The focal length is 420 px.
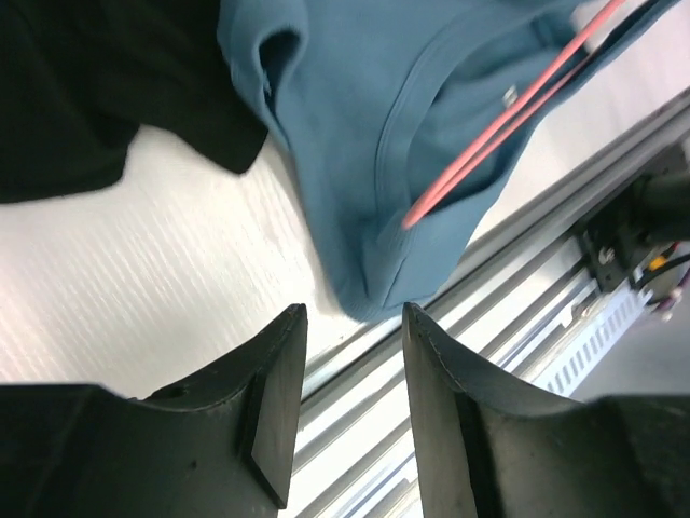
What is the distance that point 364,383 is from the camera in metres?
0.250

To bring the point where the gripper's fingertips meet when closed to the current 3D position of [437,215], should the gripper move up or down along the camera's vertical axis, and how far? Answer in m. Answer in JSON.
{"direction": "up", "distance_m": 0.041}

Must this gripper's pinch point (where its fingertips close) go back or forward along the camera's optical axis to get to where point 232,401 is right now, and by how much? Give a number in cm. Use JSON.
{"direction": "back", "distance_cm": 8.3}

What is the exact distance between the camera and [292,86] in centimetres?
19.8

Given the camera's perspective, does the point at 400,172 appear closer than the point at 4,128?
No

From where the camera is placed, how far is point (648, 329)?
40.6 centimetres

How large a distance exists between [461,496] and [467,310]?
230mm

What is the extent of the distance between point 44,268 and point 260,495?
0.148 metres

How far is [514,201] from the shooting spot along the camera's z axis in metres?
0.319

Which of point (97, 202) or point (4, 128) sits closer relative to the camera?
point (4, 128)

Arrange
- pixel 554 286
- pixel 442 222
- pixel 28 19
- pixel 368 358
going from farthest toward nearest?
1. pixel 554 286
2. pixel 368 358
3. pixel 442 222
4. pixel 28 19

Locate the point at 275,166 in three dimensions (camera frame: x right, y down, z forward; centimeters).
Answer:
(-4.0, -4.9, 22.3)

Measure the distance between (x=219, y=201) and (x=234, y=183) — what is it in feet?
0.039

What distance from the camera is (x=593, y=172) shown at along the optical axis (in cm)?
37.6

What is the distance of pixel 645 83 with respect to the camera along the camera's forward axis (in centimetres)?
41.7

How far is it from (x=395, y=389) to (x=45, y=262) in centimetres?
19.3

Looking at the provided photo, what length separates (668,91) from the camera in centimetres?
44.2

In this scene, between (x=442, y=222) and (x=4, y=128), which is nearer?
(x=4, y=128)

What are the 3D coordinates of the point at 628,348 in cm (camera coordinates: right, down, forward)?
(25.7, 8.2, 38.6)

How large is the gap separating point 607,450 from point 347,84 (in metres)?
0.203

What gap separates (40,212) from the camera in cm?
17.1

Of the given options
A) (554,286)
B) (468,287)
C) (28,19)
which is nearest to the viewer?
(28,19)

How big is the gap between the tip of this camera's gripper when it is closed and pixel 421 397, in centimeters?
4.9

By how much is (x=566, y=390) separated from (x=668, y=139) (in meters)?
0.300

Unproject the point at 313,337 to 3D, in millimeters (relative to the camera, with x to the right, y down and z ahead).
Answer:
(-21, 43, 234)

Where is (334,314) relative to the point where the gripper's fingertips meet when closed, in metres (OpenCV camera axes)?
(-0.010, 0.012, 0.092)

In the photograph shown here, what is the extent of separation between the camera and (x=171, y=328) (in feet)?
0.646
